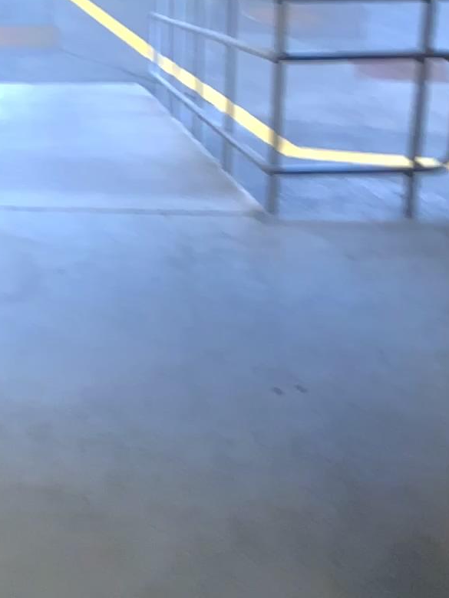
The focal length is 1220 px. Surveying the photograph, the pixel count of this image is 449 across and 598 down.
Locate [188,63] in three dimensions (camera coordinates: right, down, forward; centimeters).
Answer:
(-11, -73, 380)

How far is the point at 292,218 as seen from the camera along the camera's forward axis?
3.98 meters

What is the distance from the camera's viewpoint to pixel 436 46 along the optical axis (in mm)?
3802

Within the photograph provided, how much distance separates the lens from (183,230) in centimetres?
385

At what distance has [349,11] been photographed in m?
3.76

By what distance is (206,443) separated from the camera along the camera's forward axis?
9.27ft

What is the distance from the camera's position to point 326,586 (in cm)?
237

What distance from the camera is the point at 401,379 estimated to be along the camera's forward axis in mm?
3090

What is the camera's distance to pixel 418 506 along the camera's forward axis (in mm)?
2626

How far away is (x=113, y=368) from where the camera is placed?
3107 mm

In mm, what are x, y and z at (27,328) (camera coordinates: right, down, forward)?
(-532, 79, 3280)

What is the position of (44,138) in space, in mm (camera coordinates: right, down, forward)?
(-561, -503, 3794)
